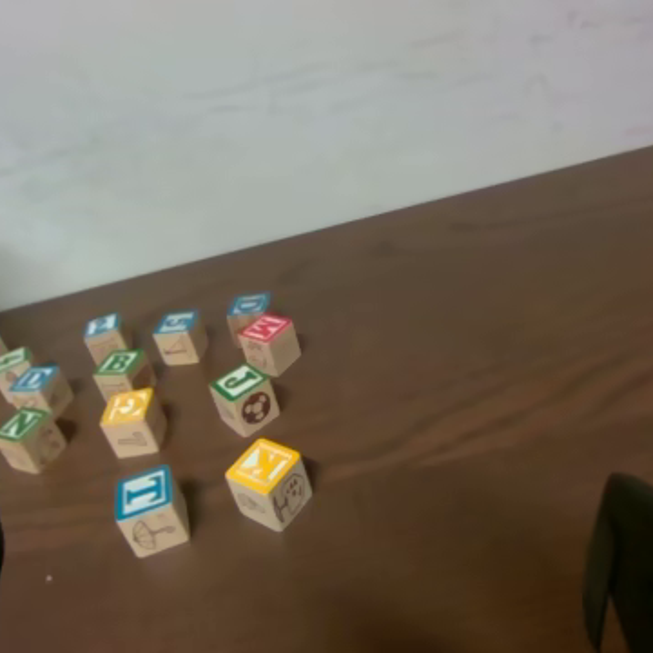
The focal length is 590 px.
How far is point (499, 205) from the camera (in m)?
0.570
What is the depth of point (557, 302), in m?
0.413
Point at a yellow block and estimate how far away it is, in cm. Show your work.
Pixel: (265, 463)
Endpoints: (245, 485), (283, 446)
Size in pixels = √((283 - 245)² + (485 - 446)²) = 54 px
Real size ≈ 2.8 cm
Distance = focal length · real size / size in pixels = 590 · 2.8 / 54 = 30.6 cm
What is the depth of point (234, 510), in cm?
32.2
